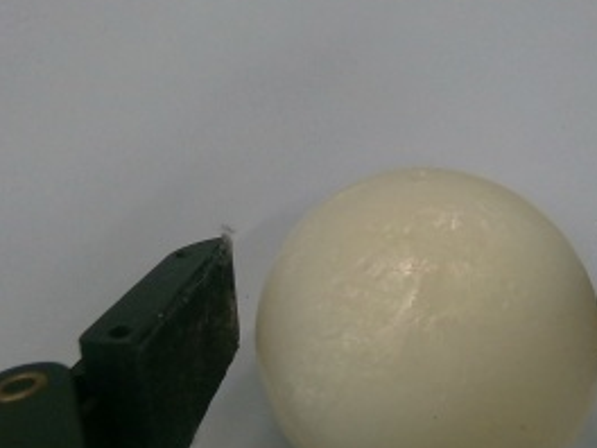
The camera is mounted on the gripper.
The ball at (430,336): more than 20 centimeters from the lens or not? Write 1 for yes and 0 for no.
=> 0
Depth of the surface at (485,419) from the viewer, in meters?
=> 0.078
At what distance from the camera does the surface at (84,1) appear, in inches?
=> 7.2
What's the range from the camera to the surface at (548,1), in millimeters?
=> 157
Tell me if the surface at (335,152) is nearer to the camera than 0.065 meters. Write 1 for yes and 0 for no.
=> 0
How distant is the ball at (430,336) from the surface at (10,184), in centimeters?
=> 13.0
